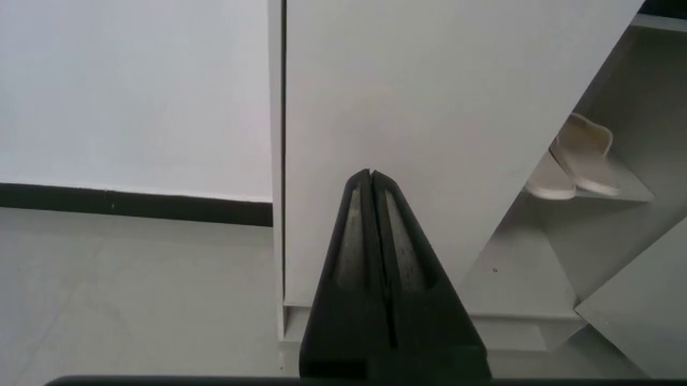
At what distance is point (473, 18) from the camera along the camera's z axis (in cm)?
26.7

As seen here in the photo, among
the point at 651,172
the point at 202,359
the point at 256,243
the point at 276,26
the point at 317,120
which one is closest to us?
the point at 276,26

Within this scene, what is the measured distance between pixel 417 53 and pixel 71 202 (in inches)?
34.86

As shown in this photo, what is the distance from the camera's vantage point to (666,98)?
526mm

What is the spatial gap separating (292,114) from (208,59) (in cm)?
37.3

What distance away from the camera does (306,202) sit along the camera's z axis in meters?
0.40

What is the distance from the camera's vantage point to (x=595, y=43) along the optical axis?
28.3 cm

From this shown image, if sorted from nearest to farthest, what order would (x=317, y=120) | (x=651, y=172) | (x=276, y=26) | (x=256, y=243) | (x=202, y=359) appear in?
(x=276, y=26) → (x=317, y=120) → (x=651, y=172) → (x=202, y=359) → (x=256, y=243)

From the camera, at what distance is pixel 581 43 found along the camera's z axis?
0.926 feet

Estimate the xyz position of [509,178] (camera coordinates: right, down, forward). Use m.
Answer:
(0.184, -0.018, 0.383)

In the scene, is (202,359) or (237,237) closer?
(202,359)

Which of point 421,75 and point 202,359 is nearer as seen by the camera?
point 421,75

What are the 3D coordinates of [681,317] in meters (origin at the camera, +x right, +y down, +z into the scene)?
(0.493, 0.179, 0.506)

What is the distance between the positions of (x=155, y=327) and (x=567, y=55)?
0.78 m

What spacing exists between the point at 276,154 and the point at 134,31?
424 mm

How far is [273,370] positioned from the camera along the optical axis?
64.0 cm

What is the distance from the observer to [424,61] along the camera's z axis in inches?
11.38

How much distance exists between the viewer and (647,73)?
56.0 centimetres

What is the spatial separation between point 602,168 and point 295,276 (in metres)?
0.49

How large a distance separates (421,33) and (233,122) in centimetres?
49.4

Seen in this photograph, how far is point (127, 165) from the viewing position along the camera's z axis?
2.491 ft

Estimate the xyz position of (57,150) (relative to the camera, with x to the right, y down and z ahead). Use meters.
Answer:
(-0.595, -0.093, 0.734)
